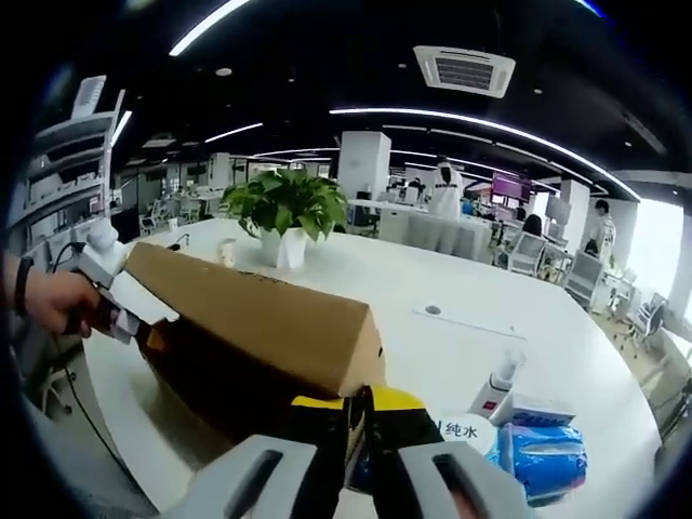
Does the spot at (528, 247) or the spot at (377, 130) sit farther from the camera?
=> the spot at (377, 130)
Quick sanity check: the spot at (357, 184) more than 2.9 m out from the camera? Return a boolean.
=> true
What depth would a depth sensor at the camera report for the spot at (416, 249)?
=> about 1.05 m
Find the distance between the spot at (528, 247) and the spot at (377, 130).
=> about 4.46 m
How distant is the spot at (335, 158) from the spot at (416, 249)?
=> about 5.48 m
